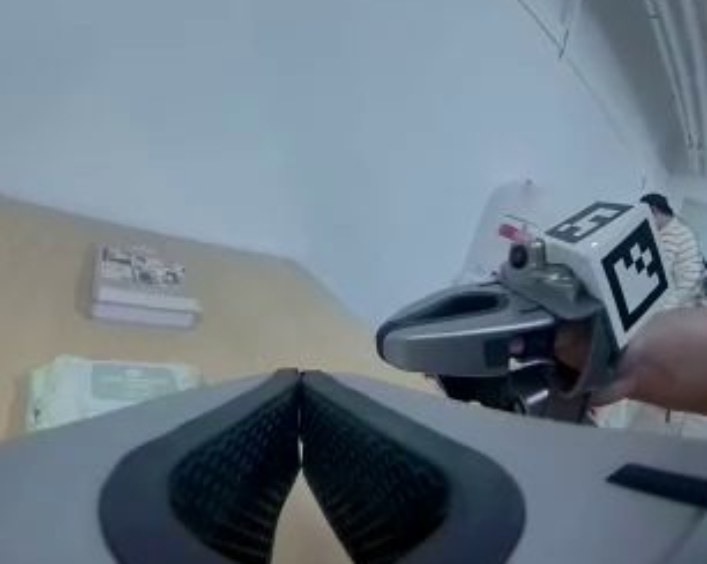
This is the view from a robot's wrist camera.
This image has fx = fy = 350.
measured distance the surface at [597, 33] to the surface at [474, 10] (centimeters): 138.4
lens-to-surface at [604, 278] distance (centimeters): 18.9
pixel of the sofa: Sofa not found
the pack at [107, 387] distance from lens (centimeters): 28.4
